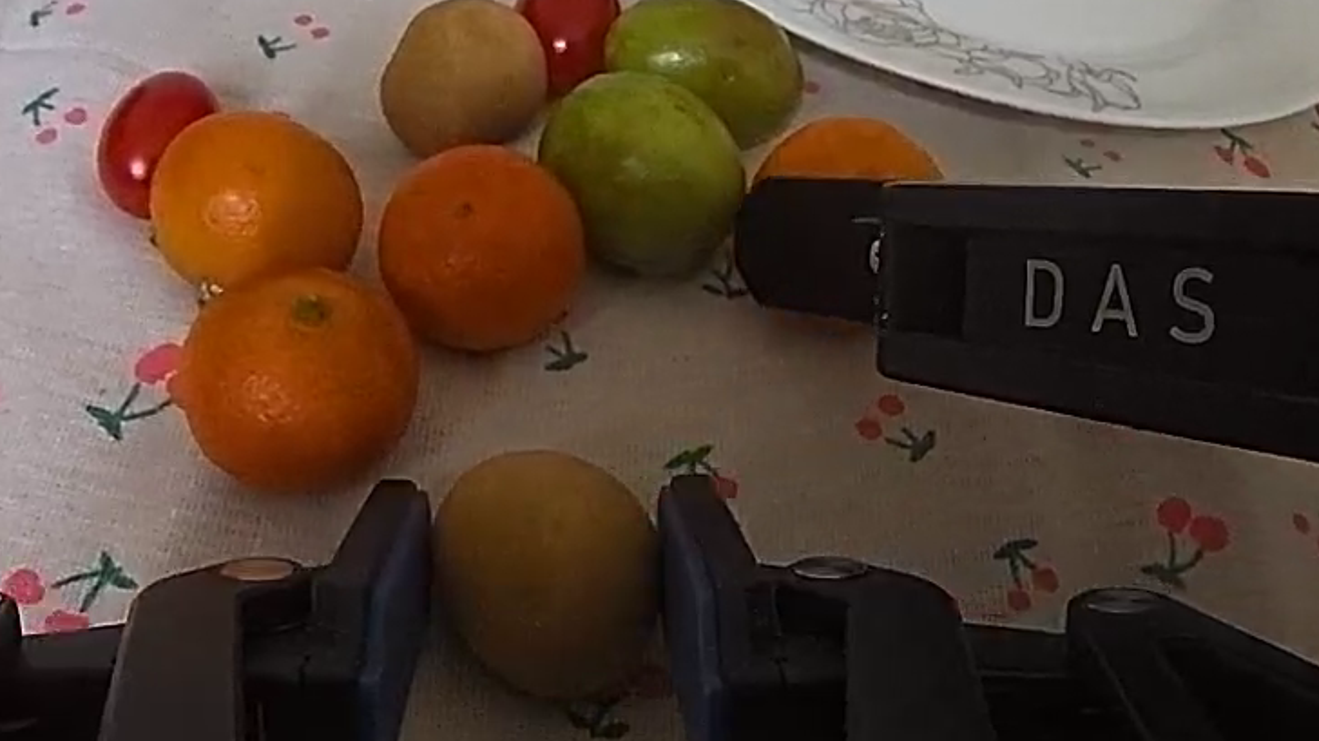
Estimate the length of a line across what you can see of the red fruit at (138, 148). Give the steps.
True span ≈ 2.4 cm
Edges: (106, 197), (189, 73)
Apparent span = √((189 − 106)² + (197 − 73)²) = 149 px
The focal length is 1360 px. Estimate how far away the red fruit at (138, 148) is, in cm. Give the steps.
Distance from the camera = focal length × true span / apparent span = 1360 × 2.4 / 149 = 21.9 cm
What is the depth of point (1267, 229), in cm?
8.8
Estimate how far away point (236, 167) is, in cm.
18.5
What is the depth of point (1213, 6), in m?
0.289
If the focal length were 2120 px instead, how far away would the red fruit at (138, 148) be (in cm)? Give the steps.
Distance from the camera = focal length × true span / apparent span = 2120 × 2.4 / 149 = 34.1 cm
